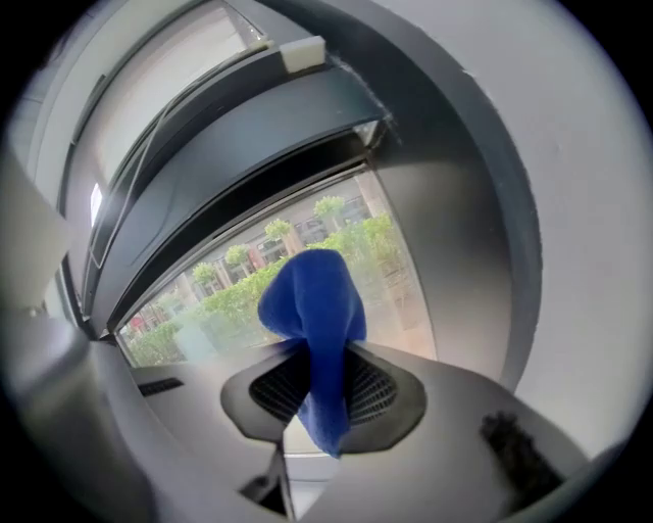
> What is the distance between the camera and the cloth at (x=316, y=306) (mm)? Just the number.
94
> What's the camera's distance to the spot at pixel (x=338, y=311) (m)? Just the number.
0.093
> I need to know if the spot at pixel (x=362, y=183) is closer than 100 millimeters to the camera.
No.
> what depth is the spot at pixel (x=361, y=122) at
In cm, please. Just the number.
8.1
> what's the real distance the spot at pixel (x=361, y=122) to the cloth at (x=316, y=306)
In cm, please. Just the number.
12.6
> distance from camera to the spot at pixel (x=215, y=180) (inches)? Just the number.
3.3
